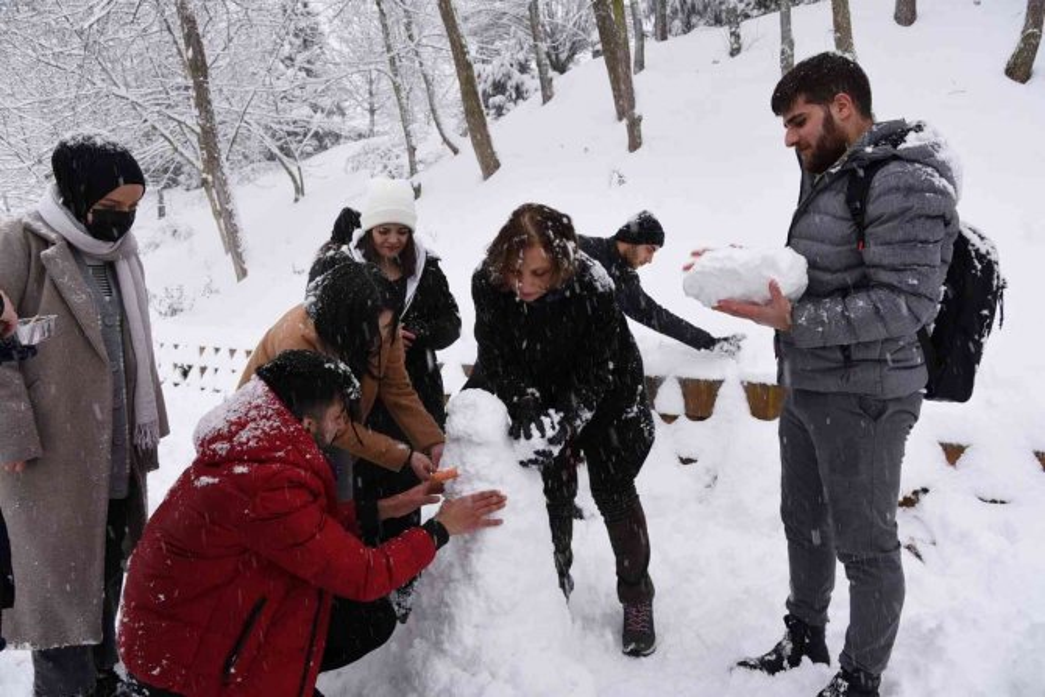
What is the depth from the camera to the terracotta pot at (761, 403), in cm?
376.8
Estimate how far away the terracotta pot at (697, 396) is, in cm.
395.6
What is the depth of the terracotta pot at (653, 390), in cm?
409.8
